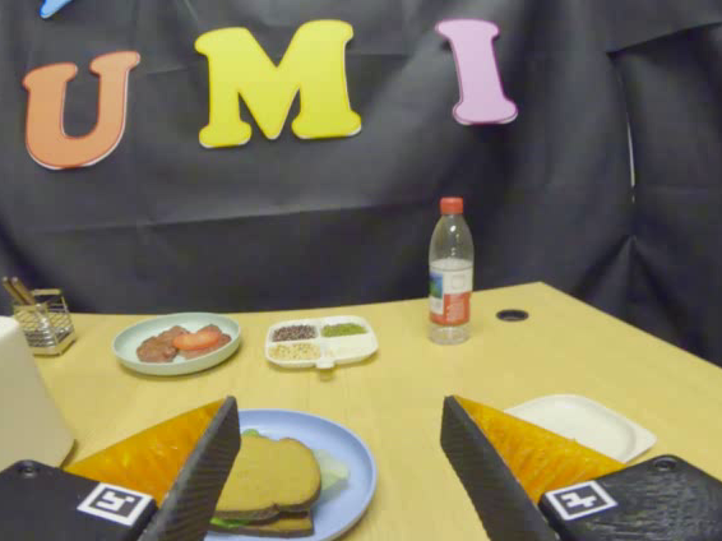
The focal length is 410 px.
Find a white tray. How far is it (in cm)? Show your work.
Location: (343, 350)
Endpoints: (264, 349), (377, 337)
Apparent span = √((377 - 264)² + (349 - 337)²) = 114 px
True span ≈ 16.3 cm
Distance from the camera = focal length × true span / apparent span = 410 × 16.3 / 114 = 58.6 cm
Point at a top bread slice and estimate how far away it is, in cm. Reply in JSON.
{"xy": [274, 480], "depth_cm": 23.6}
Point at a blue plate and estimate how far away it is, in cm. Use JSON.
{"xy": [281, 422], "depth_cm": 34.5}
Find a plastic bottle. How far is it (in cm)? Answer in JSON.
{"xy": [450, 257], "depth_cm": 54.0}
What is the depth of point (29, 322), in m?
0.47
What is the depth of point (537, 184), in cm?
93.8
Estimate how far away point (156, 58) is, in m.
0.80
